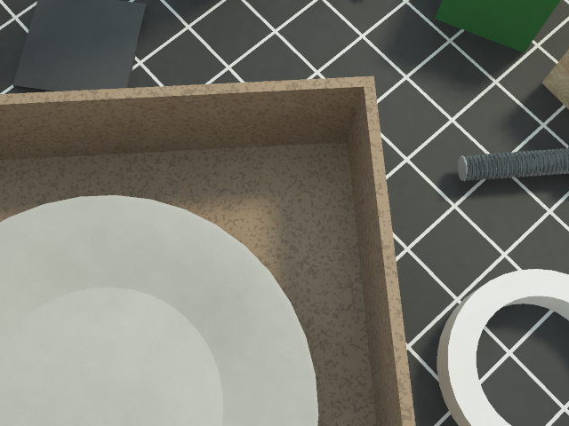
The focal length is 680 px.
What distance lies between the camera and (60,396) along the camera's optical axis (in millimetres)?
356

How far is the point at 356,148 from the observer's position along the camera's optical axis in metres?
0.396

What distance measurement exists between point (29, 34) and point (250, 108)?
0.574ft

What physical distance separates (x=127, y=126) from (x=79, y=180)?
0.055 metres

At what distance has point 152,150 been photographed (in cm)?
42.0

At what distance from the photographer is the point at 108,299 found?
373mm

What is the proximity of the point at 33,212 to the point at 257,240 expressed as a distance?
0.128 m

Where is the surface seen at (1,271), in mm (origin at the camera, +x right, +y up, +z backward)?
(-153, -32, -366)

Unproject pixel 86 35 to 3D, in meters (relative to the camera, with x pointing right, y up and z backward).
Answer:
(-0.130, 0.117, -0.446)

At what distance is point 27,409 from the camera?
0.353 metres

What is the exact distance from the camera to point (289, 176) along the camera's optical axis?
0.420 m

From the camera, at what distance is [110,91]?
35.5 centimetres

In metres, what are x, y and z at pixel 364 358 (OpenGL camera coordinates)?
(0.045, -0.082, -0.388)

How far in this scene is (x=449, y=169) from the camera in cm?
42.8

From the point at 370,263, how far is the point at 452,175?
0.316 feet

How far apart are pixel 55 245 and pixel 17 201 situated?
0.057 meters

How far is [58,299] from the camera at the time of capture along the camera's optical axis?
1.220 feet

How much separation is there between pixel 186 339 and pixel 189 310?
16 mm
